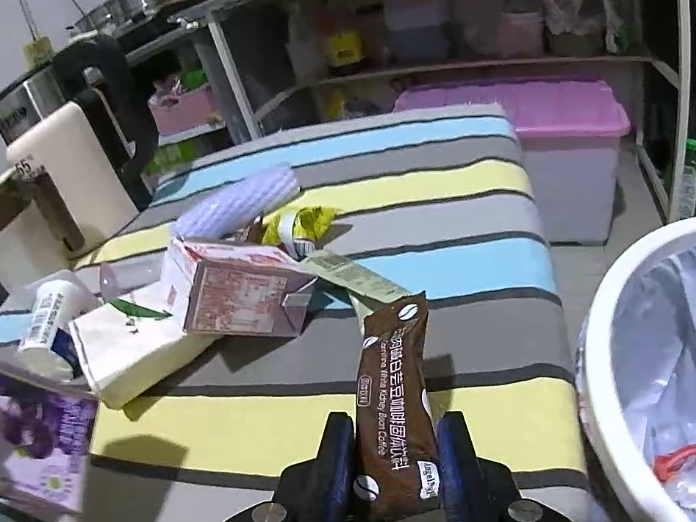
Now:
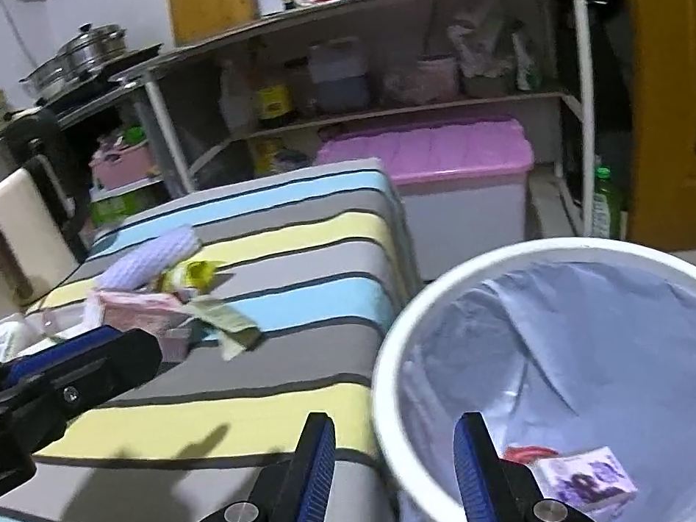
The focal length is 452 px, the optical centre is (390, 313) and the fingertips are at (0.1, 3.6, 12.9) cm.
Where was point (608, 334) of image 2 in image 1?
out of view
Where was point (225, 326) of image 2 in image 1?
[368, 293]
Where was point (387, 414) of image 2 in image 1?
[609, 413]
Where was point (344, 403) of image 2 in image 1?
[554, 405]
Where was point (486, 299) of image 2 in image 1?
[666, 276]
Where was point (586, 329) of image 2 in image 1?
out of view
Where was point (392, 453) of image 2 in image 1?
[621, 466]
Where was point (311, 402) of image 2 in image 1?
[513, 401]
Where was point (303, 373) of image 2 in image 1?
[490, 361]
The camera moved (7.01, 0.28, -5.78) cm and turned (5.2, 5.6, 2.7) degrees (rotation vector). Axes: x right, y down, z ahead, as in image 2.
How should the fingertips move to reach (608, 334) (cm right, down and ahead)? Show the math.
Same point in image 1: out of view, so can't triangulate
Depth ≈ 29.1 cm
Right of the camera ≈ 15.3 cm
Down from the camera ≈ 1.4 cm
From the fingertips = (right, down, depth) - fingertips = (15.3, 1.4, 29.1) - (0.1, 3.6, 12.9) = (15.2, -2.2, 16.2) cm
If I closed now, would that point be between the fingertips? no
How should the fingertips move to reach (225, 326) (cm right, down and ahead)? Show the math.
Same point in image 1: (368, 293)
Lens distortion: too large to triangulate
Depth ≈ 26.0 cm
Right of the camera ≈ -10.0 cm
Down from the camera ≈ 0.8 cm
From the fingertips = (right, down, depth) - fingertips = (-10.0, 0.8, 26.0) - (0.1, 3.6, 12.9) = (-10.1, -2.8, 13.1) cm
If I closed now, would that point be between the fingertips? no
